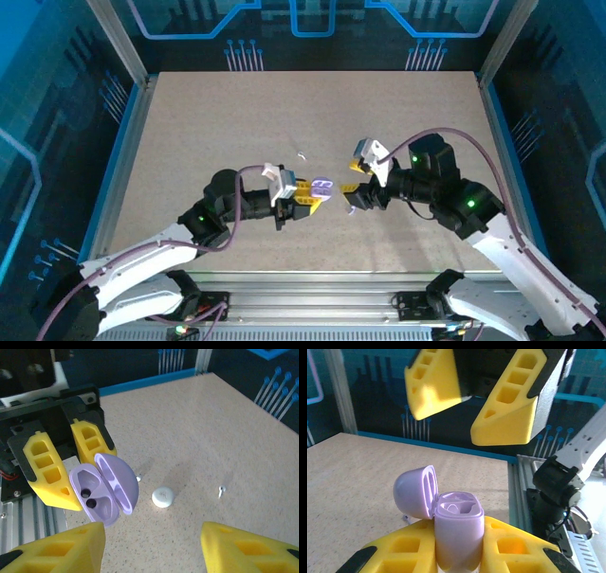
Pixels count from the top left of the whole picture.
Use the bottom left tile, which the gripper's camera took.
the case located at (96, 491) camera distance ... 5 inches
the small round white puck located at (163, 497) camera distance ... 16 inches
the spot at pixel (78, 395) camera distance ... 7 inches
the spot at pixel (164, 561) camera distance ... 13 inches
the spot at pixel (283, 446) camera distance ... 21 inches
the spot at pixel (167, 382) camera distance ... 30 inches
